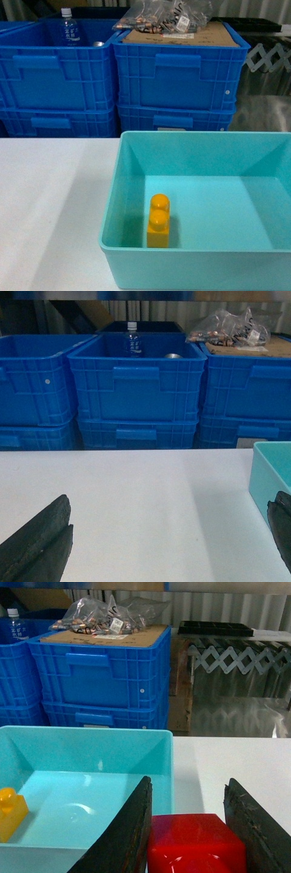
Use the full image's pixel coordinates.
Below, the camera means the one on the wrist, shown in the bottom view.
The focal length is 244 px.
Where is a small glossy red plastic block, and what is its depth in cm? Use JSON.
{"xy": [194, 844], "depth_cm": 7.6}
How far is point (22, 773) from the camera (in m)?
0.474
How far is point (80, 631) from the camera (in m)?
0.741
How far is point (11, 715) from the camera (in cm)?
64.1
